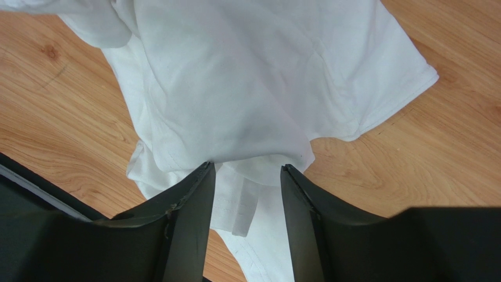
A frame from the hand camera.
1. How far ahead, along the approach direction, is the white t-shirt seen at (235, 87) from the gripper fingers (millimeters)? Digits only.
28
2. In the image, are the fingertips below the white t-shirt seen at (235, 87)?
yes
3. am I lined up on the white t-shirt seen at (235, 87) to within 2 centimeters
no
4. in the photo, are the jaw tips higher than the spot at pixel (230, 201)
yes
